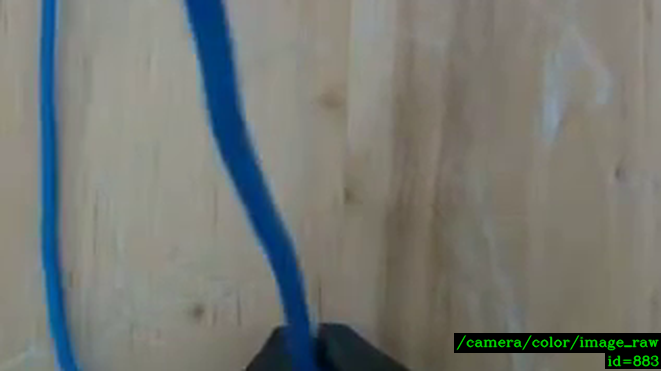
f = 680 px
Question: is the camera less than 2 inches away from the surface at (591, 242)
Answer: No.

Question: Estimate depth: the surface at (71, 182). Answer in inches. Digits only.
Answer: 4.5

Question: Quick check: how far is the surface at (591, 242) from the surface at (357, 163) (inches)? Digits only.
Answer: 1.5

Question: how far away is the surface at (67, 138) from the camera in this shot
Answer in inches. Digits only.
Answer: 4.6

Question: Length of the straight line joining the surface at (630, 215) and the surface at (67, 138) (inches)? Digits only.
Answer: 3.7

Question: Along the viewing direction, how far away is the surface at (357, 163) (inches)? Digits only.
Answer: 4.4

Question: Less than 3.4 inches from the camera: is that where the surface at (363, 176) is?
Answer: No.

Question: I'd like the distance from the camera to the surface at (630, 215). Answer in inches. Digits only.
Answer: 4.3

